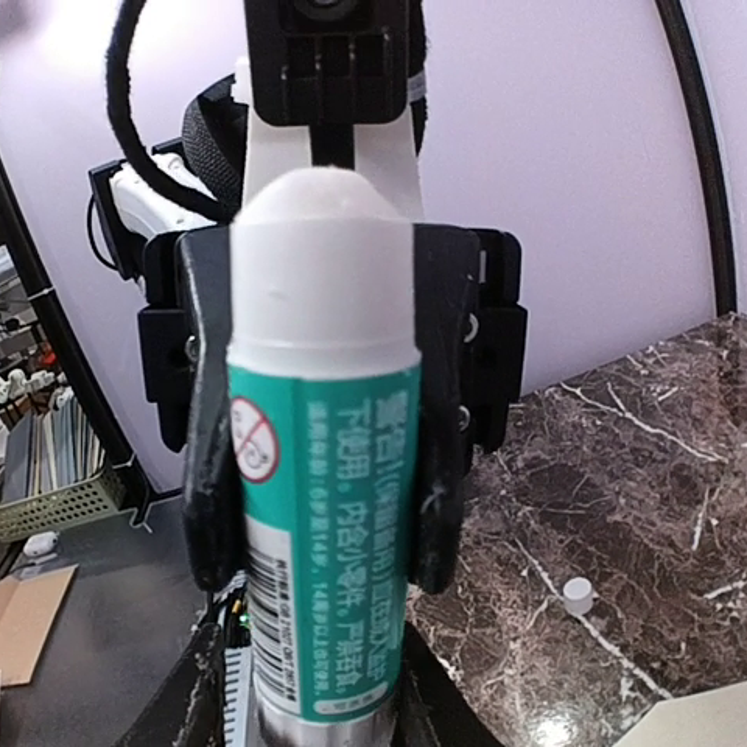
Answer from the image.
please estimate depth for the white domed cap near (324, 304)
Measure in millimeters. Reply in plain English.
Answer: The white domed cap near (324, 304) lies at roughly 53 mm from the camera.
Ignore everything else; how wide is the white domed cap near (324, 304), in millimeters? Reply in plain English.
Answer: The white domed cap near (324, 304) is roughly 20 mm across.
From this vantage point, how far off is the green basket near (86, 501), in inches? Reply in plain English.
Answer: Measured from the camera, the green basket near (86, 501) is 30.7 in away.
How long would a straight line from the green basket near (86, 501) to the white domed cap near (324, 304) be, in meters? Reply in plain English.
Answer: The estimated distance from the white domed cap near (324, 304) to the green basket near (86, 501) is 0.830 m.
